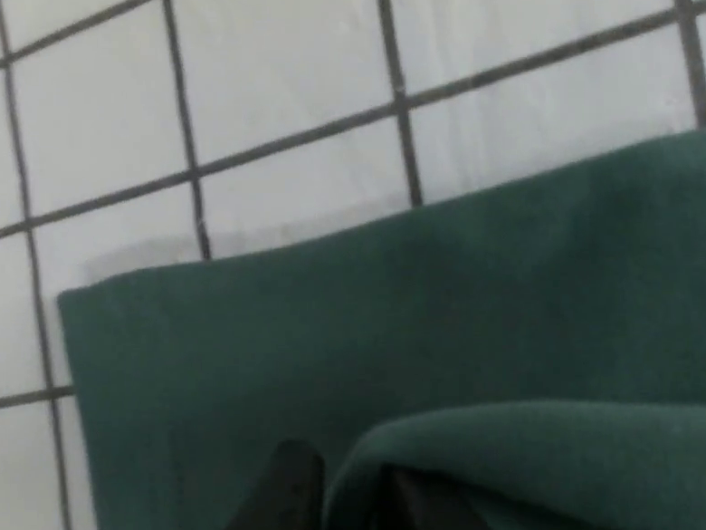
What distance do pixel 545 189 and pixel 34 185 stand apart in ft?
0.416

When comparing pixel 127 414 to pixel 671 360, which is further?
pixel 127 414

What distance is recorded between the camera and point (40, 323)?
0.194 meters

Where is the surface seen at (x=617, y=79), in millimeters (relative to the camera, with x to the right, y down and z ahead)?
(43, -30, 135)

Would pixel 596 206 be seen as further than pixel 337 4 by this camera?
No

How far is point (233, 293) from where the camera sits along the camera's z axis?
0.152 meters

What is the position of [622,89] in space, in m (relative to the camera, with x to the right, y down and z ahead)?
(0.043, -0.028, 0.135)

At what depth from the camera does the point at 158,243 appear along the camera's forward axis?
17.8 centimetres

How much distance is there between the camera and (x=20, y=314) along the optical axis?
0.197 m

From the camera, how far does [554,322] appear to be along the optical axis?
124 millimetres

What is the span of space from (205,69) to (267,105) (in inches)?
0.71

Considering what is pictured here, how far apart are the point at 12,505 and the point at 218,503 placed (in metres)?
0.074

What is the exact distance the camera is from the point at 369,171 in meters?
0.155

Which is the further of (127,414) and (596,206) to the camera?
(127,414)

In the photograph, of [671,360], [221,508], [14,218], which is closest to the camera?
[671,360]

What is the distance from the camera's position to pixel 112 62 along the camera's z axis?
0.185 m

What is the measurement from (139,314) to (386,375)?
5.4cm

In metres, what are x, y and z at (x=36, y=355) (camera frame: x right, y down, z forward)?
(-0.076, 0.022, 0.194)

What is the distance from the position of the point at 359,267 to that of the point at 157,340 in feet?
0.151

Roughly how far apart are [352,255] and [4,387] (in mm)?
108

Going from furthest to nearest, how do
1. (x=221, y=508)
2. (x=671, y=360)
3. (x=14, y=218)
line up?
(x=14, y=218) → (x=221, y=508) → (x=671, y=360)

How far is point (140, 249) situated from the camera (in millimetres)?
181

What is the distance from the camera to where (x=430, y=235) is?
5.26 inches
